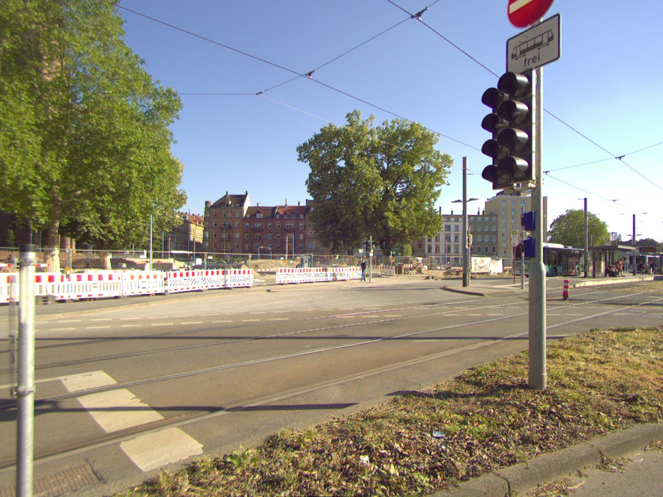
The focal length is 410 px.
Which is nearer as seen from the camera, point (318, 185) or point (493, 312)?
point (493, 312)

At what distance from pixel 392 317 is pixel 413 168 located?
1843 inches

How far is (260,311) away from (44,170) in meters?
20.2

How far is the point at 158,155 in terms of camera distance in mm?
28914

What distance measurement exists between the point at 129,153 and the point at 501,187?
1018 inches

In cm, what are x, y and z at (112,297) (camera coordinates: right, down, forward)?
(-840, 181, 1541)

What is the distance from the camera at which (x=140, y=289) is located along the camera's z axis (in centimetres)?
1791

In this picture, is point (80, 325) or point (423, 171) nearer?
point (80, 325)

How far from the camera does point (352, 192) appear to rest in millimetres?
50354

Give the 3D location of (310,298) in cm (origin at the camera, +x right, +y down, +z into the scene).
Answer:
(-79, 180, 1520)

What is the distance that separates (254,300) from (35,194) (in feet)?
57.8

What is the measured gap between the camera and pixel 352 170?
49.3m

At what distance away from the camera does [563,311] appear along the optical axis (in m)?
12.3

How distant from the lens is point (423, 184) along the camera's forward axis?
53388 millimetres

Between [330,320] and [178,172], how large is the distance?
36100 millimetres

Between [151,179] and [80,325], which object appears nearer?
[80,325]

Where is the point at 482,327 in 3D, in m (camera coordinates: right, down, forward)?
(3.31, 1.68, 9.07)

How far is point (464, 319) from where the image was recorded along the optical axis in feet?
33.3

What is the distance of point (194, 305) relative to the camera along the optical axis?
12955 mm

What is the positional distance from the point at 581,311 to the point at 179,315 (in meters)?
11.6

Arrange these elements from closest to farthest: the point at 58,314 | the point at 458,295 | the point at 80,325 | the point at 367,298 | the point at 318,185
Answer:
1. the point at 80,325
2. the point at 58,314
3. the point at 367,298
4. the point at 458,295
5. the point at 318,185

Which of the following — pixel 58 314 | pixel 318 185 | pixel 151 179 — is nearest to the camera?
pixel 58 314

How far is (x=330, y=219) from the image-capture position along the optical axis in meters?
55.0
